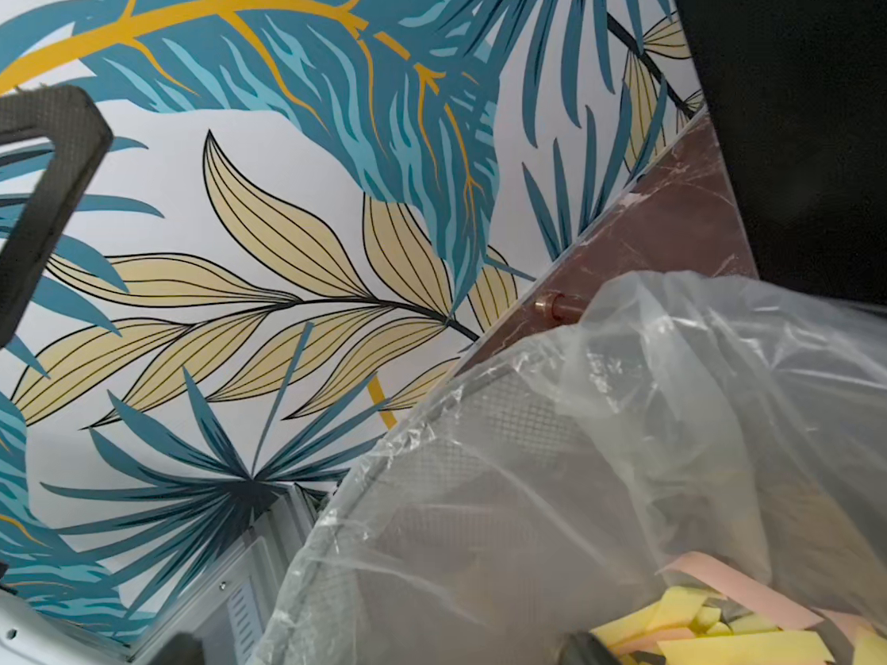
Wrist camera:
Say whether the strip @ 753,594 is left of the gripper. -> nope
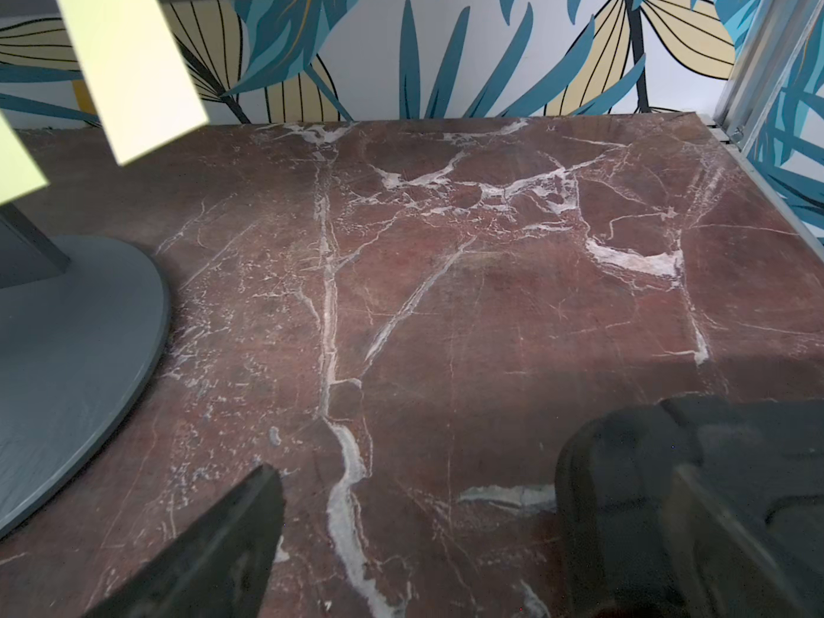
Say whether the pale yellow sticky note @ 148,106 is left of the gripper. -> yep
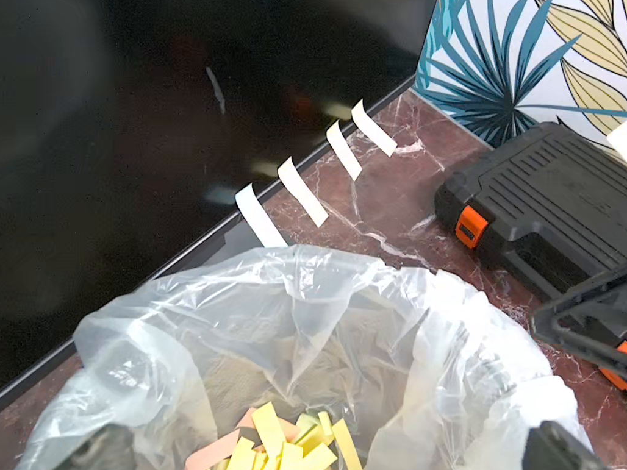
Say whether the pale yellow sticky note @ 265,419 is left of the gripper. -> yep
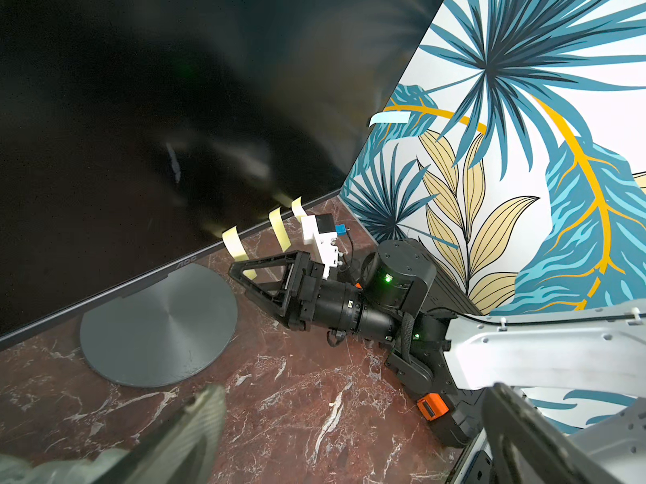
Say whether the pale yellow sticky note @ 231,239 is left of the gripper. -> yep
